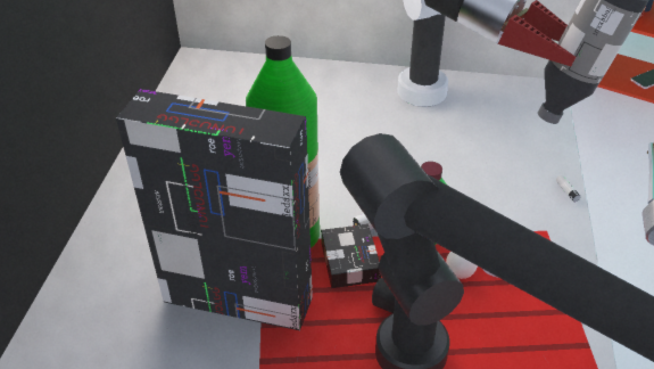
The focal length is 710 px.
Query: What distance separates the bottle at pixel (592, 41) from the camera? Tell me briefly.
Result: Somewhere near 81.1 cm.
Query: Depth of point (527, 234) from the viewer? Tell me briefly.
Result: Estimated at 62.8 cm.
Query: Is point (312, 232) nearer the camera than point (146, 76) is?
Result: yes
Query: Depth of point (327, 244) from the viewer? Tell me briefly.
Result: It's about 97.9 cm away.
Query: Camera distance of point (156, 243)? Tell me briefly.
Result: Maybe 86.4 cm.
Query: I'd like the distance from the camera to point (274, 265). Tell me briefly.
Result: Roughly 83.3 cm from the viewpoint.
